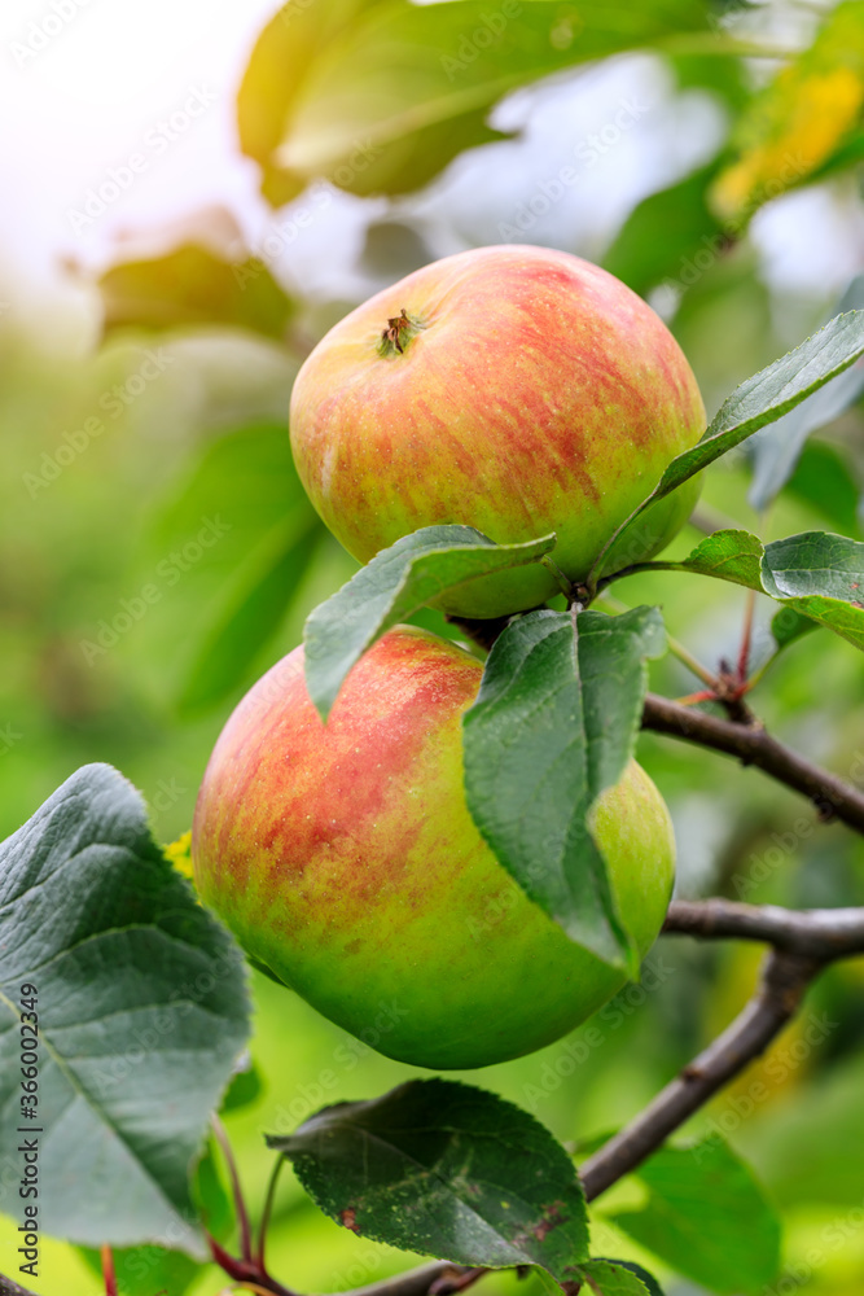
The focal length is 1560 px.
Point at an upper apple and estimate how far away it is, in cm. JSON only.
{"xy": [500, 417], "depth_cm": 26.9}
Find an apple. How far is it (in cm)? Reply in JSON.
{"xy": [402, 863], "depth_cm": 26.3}
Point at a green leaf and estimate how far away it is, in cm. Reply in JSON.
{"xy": [558, 758], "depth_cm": 23.2}
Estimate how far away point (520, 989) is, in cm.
26.7
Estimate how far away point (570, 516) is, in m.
0.28
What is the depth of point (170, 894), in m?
0.24
